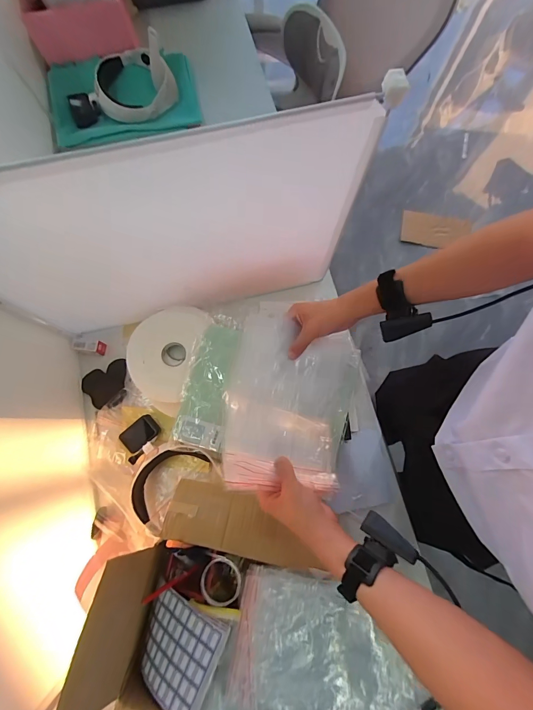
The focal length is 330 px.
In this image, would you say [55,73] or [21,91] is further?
[55,73]

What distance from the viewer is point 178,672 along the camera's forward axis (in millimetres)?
471

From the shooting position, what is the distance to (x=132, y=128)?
86.1cm

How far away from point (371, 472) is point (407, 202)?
148.7 centimetres

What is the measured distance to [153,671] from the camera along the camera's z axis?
0.487 m

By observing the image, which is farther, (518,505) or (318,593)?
(318,593)

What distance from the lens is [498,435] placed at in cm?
32.8

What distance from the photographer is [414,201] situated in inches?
65.80

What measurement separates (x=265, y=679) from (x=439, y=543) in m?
0.425

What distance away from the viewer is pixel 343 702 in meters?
0.479

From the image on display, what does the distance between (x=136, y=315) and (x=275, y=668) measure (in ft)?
2.139

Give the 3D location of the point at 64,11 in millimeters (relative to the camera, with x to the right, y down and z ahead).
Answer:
(-491, -834, 810)

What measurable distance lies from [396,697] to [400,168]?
1855 millimetres

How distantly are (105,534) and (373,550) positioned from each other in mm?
501

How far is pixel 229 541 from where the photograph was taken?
52.9cm

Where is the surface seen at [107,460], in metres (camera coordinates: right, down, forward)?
(-0.320, 0.212, 0.671)

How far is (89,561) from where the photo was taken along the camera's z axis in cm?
58.6

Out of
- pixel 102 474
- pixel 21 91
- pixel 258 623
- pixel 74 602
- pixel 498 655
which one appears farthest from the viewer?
pixel 21 91

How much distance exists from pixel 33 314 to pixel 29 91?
0.583m

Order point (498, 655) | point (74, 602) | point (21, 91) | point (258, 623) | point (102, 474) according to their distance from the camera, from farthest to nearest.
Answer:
1. point (21, 91)
2. point (102, 474)
3. point (74, 602)
4. point (258, 623)
5. point (498, 655)

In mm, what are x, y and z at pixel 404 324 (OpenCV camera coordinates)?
(202, -44, 488)

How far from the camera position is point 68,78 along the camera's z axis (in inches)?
34.78

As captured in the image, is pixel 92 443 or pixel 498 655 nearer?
pixel 498 655
